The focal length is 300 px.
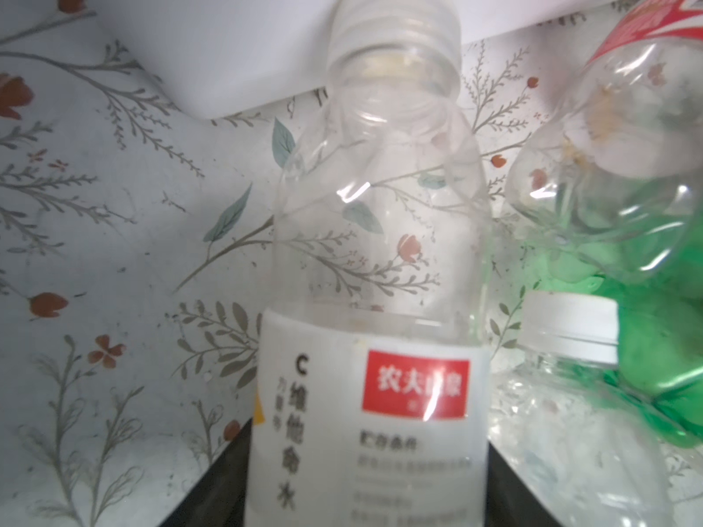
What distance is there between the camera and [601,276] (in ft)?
0.39

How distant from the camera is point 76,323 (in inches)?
4.50

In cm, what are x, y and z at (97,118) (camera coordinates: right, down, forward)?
(-10.0, -5.3, 11.7)

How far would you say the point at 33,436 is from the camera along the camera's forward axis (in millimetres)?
111

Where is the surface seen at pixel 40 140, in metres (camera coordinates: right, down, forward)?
(-0.118, -0.044, 0.114)

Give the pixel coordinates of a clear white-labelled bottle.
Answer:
[372,411]

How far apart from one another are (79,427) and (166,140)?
0.357 feet

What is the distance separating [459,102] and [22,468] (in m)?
0.23

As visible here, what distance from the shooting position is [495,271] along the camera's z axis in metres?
0.14

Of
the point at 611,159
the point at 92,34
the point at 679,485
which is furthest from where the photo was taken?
the point at 679,485

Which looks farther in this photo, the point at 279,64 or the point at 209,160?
the point at 209,160

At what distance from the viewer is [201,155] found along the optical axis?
0.404ft

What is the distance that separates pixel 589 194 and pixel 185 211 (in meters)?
0.15

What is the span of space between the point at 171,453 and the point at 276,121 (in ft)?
0.44

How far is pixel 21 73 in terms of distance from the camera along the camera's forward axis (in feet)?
0.37

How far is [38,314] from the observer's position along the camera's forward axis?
11.2 centimetres

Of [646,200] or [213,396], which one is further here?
[213,396]

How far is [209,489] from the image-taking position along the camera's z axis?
0.216ft
